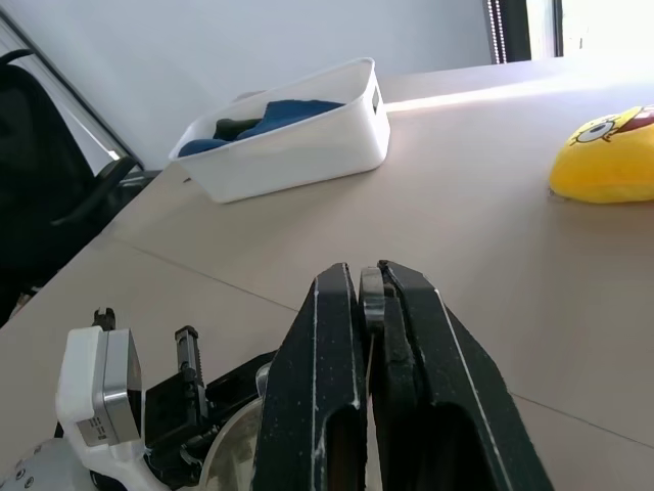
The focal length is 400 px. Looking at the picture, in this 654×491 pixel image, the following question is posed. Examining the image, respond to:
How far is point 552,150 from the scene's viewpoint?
355 mm

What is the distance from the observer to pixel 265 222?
1.607ft

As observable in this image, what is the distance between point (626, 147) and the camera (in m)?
0.269

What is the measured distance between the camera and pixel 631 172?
0.269 meters

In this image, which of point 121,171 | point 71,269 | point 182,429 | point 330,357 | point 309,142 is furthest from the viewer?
point 121,171

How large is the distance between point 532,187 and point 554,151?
0.144ft

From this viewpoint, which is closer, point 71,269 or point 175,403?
point 175,403

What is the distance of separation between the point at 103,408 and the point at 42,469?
0.247 feet

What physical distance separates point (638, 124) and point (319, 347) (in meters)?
0.315

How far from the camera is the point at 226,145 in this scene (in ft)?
1.517

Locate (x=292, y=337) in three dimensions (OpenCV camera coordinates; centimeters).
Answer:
(-0.5, 1.5, 6.8)

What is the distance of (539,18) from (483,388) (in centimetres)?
86.3

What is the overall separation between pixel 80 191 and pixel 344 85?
31.52 inches

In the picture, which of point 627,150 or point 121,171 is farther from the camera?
point 121,171

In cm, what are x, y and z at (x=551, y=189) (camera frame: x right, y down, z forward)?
(18.9, -4.6, 32.9)

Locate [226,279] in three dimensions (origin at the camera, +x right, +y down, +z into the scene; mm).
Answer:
(-105, 38, 449)

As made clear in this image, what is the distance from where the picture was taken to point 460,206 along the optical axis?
0.364 meters

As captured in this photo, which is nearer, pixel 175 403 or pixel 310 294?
pixel 310 294

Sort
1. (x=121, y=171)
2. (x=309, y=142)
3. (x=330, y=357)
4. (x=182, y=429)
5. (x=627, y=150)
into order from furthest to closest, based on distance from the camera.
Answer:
(x=121, y=171)
(x=309, y=142)
(x=627, y=150)
(x=182, y=429)
(x=330, y=357)

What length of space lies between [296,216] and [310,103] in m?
0.136

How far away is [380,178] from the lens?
44.4 cm

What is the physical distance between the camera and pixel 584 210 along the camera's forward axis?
11.98 inches

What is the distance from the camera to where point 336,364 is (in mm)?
61
